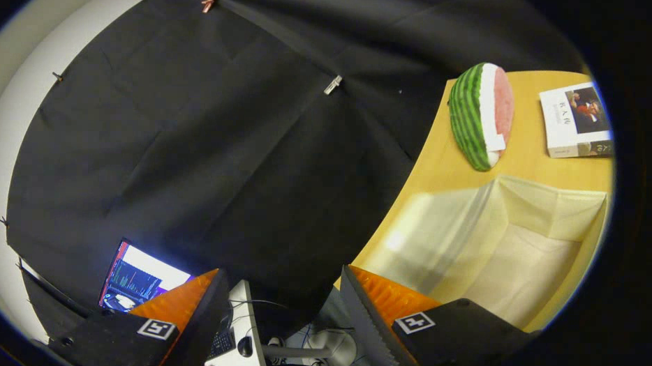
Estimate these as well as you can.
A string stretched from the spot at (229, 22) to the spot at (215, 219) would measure 40.0 inches.
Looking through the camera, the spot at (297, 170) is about 35.3 inches away.
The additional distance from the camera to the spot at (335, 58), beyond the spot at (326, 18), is 6.8 inches.
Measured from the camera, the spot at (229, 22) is 28.1 inches away.
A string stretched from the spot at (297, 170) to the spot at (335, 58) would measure 21.9 inches.
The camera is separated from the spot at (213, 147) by 31.1 inches.
